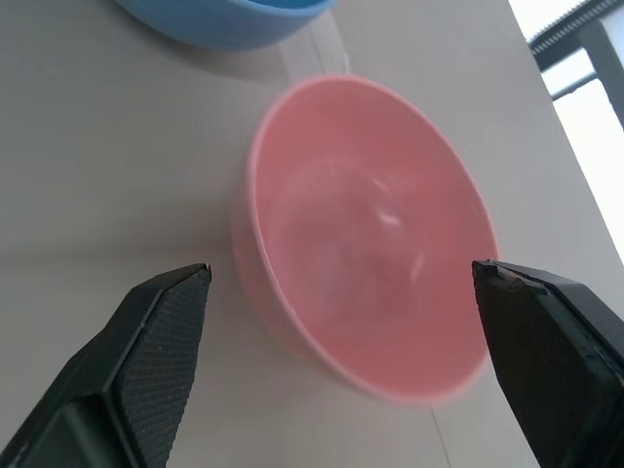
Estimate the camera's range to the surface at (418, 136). ~21.8 cm.
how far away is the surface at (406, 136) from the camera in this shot ~21.8 cm.
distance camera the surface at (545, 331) ~6.9 cm.
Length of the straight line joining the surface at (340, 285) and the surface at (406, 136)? ~9.2 cm.
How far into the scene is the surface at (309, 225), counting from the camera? ~20.9 cm.
